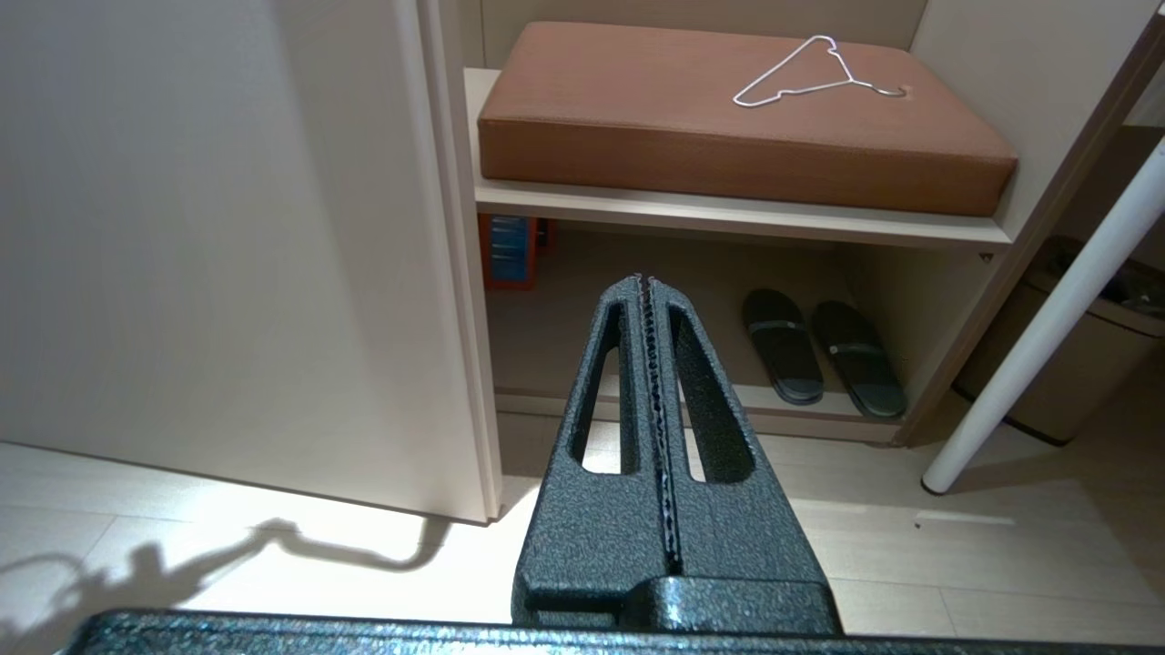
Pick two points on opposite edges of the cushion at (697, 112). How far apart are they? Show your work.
Physical size ≈ 66.5 cm
Opposite edges: (490, 96), (1000, 136)
Apparent size = √((1000 − 490)² + (136 − 96)²) = 512 px
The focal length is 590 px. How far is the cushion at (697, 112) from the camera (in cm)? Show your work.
Depth = focal length × physical size / apparent size = 590 × 66.5 / 512 = 76.6 cm
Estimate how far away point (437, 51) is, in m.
0.448
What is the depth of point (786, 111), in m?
0.782
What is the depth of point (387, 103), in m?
0.469
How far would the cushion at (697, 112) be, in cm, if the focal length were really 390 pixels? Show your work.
Depth = focal length × physical size / apparent size = 390 × 66.5 / 512 = 50.7 cm
